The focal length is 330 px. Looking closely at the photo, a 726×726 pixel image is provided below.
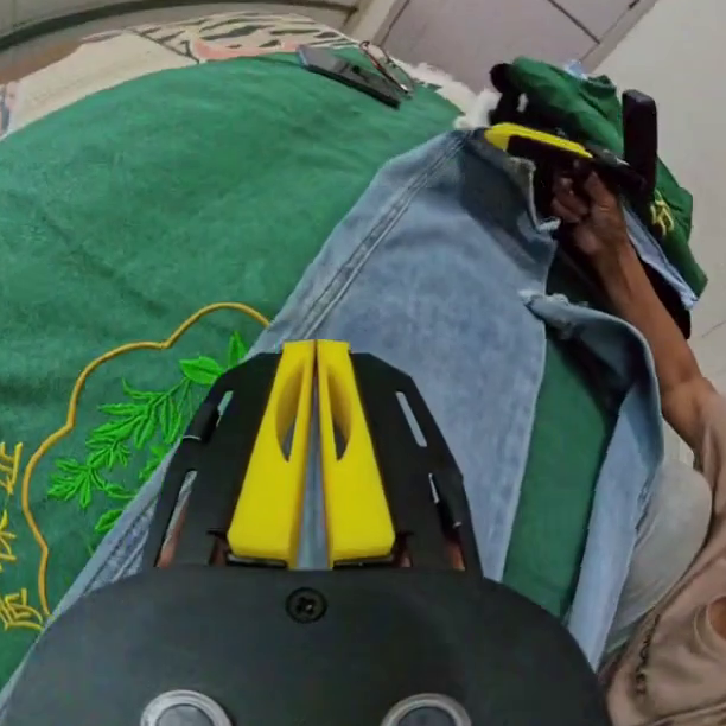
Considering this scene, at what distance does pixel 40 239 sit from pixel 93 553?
0.215 m

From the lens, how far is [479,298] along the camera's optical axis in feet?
1.133

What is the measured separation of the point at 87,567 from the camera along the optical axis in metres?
0.119

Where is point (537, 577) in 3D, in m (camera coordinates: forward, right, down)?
(0.266, 0.177, 0.207)

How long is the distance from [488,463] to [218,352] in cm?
23.3

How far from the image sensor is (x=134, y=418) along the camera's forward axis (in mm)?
167

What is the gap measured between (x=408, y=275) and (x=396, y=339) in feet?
0.235

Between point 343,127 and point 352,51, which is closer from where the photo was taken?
point 343,127

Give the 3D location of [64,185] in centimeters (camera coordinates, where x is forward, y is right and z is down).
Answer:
(17.1, -23.1, -14.1)

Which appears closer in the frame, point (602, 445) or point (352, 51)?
point (602, 445)

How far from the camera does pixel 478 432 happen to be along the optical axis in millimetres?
278

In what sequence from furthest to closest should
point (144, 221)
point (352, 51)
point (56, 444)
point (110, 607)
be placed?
point (352, 51) > point (144, 221) > point (56, 444) > point (110, 607)

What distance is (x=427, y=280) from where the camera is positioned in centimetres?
31.1

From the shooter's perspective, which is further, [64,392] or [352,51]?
[352,51]

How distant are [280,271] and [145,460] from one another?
0.560 ft

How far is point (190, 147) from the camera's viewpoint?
0.812 feet

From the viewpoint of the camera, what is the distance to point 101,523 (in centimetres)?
13.6

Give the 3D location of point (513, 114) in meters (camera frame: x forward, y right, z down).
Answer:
(0.503, 0.304, -0.465)

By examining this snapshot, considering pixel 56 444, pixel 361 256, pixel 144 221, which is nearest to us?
pixel 56 444

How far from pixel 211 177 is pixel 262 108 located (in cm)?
15.9

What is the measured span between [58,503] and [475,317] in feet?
1.210

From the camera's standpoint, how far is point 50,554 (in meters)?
0.113

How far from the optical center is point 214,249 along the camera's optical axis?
231 mm
